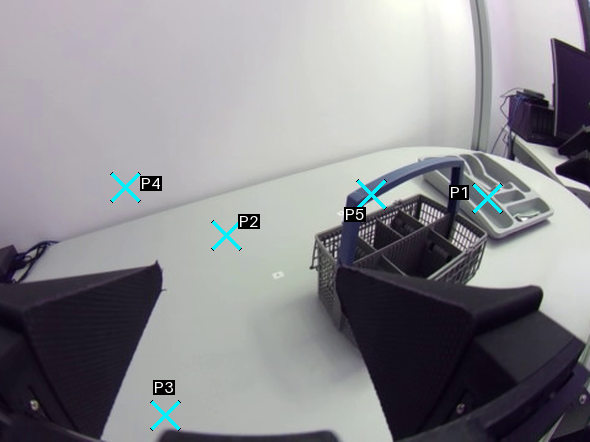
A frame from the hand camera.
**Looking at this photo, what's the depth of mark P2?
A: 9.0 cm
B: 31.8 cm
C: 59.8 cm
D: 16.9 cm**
C: 59.8 cm

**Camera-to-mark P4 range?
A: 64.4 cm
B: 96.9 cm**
A: 64.4 cm

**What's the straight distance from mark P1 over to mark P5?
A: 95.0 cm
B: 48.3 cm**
B: 48.3 cm

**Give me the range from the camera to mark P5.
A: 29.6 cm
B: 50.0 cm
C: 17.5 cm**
A: 29.6 cm

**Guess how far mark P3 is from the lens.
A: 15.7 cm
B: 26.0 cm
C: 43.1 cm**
B: 26.0 cm

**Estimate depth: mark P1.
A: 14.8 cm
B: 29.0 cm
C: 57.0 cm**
C: 57.0 cm

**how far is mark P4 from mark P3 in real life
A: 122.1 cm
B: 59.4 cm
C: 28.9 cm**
B: 59.4 cm

